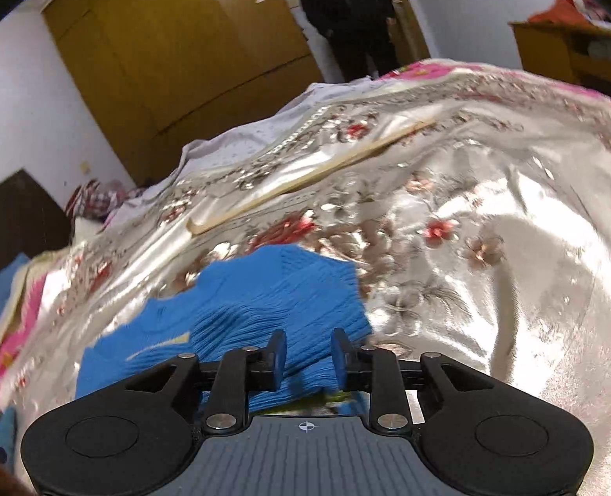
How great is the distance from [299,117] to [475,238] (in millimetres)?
638

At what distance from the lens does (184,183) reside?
2.268 ft

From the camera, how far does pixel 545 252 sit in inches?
6.48

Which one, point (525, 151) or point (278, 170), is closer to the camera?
point (525, 151)

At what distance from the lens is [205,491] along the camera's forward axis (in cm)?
3.4

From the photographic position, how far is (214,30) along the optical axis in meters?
1.551

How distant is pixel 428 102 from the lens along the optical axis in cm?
48.2

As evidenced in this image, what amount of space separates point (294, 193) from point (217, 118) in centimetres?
182.1

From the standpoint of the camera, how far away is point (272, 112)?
1.948m

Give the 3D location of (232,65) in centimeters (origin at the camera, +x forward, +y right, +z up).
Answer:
(171.9, -50.7, 129.3)

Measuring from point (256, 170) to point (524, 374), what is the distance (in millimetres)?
571

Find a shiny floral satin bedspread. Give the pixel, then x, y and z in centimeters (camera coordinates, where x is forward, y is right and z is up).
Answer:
(483,238), at (20.8, 14.6, 1.0)

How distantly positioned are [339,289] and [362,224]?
101 mm

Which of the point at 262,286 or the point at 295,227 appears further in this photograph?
the point at 295,227

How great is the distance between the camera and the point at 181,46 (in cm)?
157.3

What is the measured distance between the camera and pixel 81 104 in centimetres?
157.2

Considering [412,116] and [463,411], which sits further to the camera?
[412,116]

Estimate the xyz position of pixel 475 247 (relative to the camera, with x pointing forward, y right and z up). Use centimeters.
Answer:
(20.7, 13.6, 0.2)
